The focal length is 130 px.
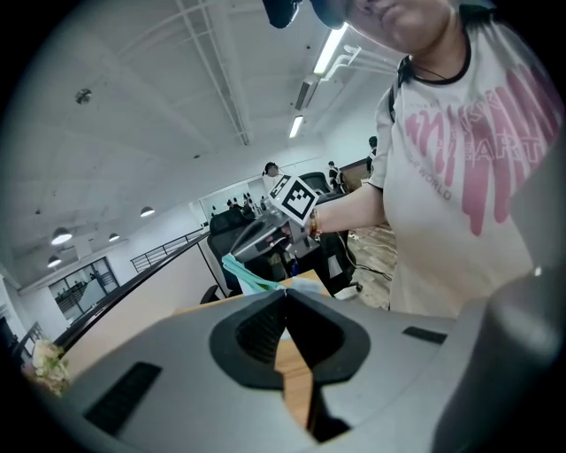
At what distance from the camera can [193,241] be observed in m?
1.041

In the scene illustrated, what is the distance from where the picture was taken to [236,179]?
4324 mm

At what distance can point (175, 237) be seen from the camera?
13.303ft

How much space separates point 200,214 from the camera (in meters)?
4.222

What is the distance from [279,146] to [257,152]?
0.829m

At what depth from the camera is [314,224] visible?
264mm

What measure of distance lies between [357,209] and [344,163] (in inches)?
175.08

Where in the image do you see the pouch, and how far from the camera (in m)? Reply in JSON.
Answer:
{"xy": [244, 272], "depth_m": 0.216}

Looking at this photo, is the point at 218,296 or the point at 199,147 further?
the point at 199,147

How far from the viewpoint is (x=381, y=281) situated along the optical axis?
1.108 metres

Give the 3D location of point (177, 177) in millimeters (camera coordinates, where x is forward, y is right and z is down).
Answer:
(3765, -3702, -1602)

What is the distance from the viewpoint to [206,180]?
409.8 centimetres

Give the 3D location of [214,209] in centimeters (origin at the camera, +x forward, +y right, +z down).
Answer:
(453.4, -253.3, -51.4)

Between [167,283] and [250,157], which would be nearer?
[167,283]

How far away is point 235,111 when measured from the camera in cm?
238.6

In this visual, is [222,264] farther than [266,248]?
Yes

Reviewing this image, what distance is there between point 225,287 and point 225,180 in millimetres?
4011

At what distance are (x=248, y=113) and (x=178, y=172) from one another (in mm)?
3140
